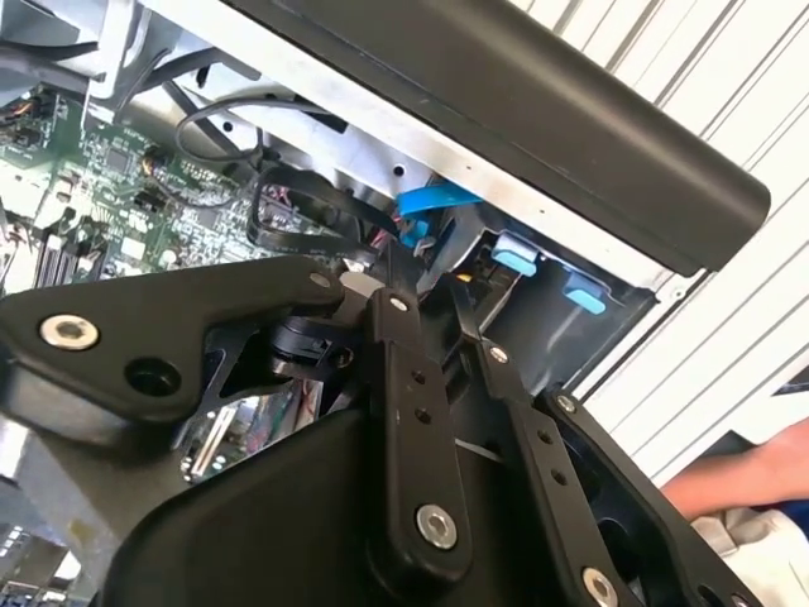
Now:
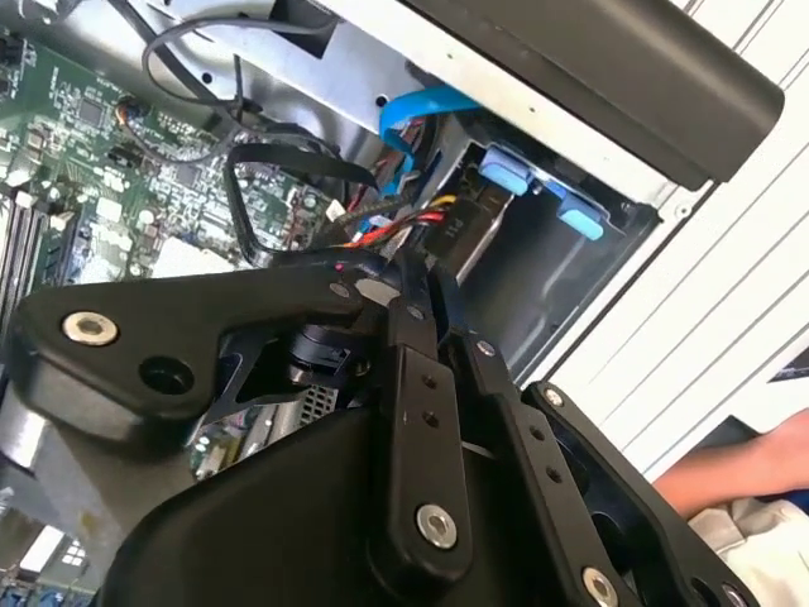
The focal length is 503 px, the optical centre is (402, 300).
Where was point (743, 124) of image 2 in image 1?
[735, 222]
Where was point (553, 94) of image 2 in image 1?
[560, 197]
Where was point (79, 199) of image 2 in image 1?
[104, 237]
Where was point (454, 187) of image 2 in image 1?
[469, 267]
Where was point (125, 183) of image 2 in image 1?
[149, 225]
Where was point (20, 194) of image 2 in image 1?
[51, 237]
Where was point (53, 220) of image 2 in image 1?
[81, 261]
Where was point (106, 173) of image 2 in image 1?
[131, 216]
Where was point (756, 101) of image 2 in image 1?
[747, 201]
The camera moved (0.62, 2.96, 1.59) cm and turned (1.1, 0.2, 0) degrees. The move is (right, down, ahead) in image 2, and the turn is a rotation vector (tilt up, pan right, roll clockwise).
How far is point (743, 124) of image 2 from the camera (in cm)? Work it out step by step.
Same point in image 1: (735, 222)
Lens distortion: small
With the camera's turn undone = (735, 222) rotated by (-1.1, -0.2, 0) degrees = (732, 232)
Disparity in y = 232 − 124 = 108 px
Pixels from centre = 232 − 300 = -68 px
Depth = (focal length × move down − pixels from centre × move ahead) / disparity = (503 × 2.96 − (-68) × 1.59) / 108 = (1488.88 − (-108.12)) / 108 = 1597 / 108 = 14.8 cm
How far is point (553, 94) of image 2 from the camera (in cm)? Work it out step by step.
Same point in image 1: (560, 197)
Lens distortion: small
With the camera's turn undone = (560, 197) rotated by (-1.1, -0.2, 0) degrees = (557, 207)
Disparity in y = 207 − 94 = 113 px
Pixels from centre = 207 − 300 = -93 px
Depth = (focal length × move down − pixels from centre × move ahead) / disparity = (503 × 2.96 − (-93) × 1.59) / 113 = (1488.88 − (-147.87)) / 113 = 1636.75 / 113 = 14.5 cm
